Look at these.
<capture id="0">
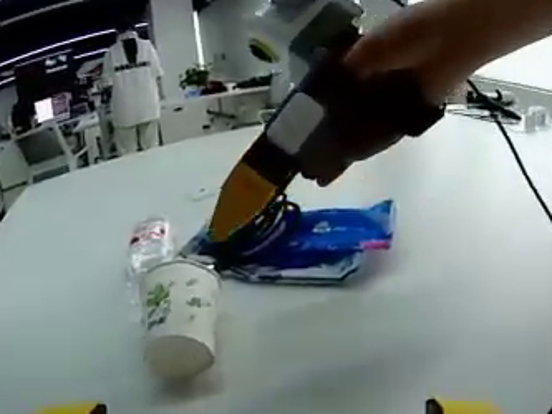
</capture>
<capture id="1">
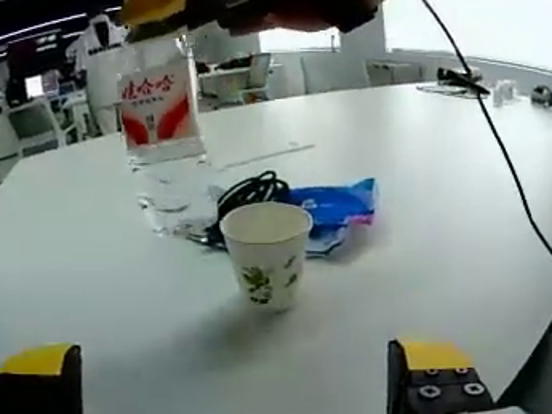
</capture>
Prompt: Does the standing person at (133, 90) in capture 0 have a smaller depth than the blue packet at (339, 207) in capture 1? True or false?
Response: False.

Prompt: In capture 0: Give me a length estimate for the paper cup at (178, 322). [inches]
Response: 3.8 inches.

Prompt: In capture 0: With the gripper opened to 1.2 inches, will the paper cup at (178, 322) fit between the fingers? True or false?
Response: False.

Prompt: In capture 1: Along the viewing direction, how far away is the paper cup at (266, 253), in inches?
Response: 9.8 inches.

